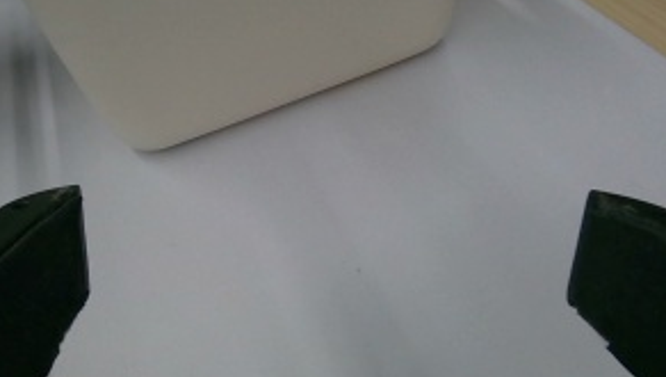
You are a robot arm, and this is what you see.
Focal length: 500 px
How far away from the viewer does pixel [37, 161] sit? Round it.
Answer: 12 inches
How far off is pixel [423, 369] from whoever took this picture? Round it.
Answer: 9 inches
distance camera pixel [566, 69]
Round it.
Answer: 13 inches
What's the camera's distance to pixel [537, 263]? Round it.
Answer: 10 inches
Find the depth of pixel [217, 245]. Round it.
Answer: 11 inches
How far back from the lens is pixel [486, 252]? Round it.
Answer: 10 inches
